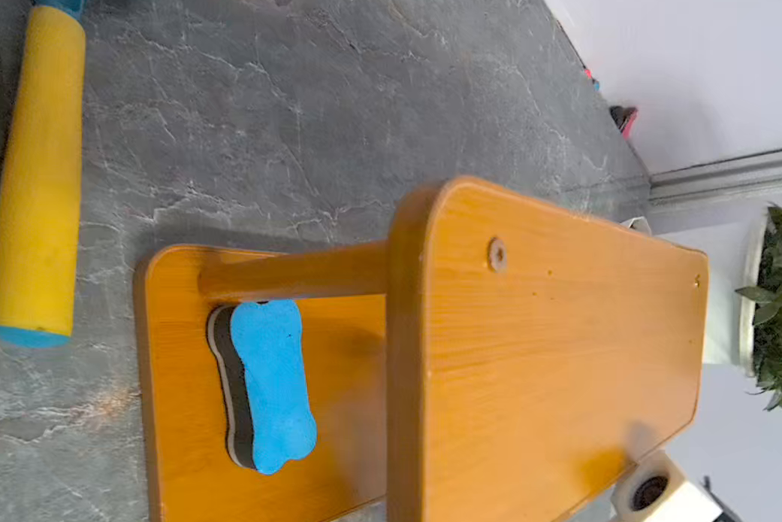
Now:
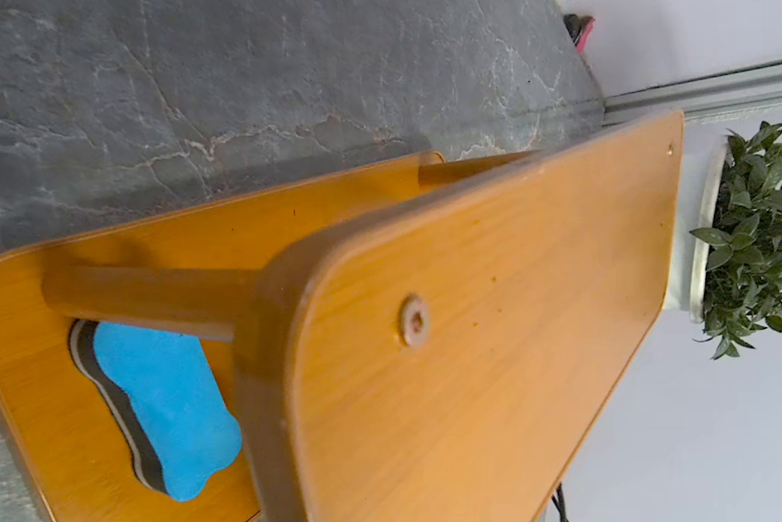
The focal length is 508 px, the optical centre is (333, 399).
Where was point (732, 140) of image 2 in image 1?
[773, 210]
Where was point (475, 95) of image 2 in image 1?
[533, 175]
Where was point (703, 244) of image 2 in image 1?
[749, 301]
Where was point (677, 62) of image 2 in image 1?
[719, 144]
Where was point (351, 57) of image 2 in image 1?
[436, 148]
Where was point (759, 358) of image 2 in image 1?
out of view
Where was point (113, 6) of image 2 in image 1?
[280, 119]
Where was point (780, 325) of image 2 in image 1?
out of view
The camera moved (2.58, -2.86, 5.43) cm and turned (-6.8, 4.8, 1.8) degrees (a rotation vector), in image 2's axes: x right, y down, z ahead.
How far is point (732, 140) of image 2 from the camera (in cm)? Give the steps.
Match in image 1: (773, 210)
Lens distortion: small, but non-square pixels can throw off triangulation
Depth ~ 45.1 cm
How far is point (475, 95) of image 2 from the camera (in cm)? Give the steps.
Match in image 1: (533, 175)
Lens distortion: small, but non-square pixels can throw off triangulation
Depth ~ 37.6 cm
